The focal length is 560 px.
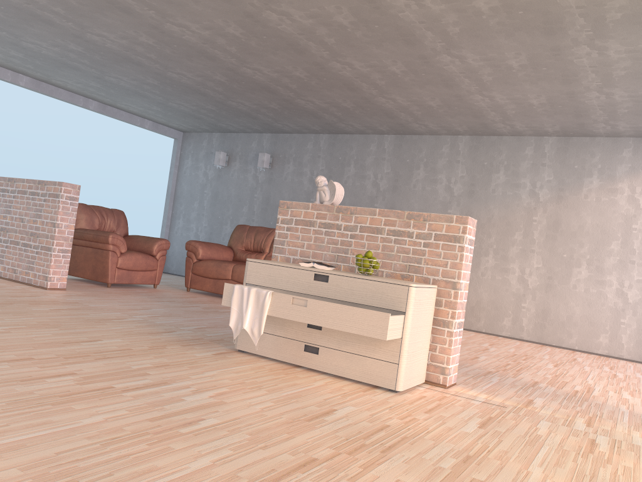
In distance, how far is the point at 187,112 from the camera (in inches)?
318

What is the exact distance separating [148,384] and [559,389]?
2.79 meters

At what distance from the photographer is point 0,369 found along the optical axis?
97.9 inches

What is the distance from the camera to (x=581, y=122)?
5.95 m

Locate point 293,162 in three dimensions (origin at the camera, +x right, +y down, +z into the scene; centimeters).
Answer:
(-43, -120, 850)

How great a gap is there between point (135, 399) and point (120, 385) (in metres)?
0.21

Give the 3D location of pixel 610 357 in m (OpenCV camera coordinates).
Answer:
(3.20, 1.29, 6.16)

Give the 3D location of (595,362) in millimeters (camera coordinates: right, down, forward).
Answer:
(2751, 1217, 5576)

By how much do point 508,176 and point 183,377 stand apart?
5.29 m

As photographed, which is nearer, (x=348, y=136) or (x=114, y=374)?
(x=114, y=374)

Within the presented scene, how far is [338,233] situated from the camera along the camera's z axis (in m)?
3.84

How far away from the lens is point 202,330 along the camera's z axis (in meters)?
4.28

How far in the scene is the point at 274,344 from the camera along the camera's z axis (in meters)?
3.48

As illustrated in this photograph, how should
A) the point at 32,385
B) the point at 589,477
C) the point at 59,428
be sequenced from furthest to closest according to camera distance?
1. the point at 32,385
2. the point at 589,477
3. the point at 59,428

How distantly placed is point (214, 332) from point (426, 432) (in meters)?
2.21

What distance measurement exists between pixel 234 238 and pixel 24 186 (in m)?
2.72

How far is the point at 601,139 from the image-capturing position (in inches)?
252

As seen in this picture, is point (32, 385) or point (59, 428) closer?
point (59, 428)

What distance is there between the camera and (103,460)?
1682mm

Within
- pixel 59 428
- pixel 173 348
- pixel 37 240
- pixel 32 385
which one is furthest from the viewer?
pixel 37 240

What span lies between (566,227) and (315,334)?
4354 millimetres

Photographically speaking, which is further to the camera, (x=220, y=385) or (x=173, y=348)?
(x=173, y=348)

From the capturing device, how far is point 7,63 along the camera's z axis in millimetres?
6736
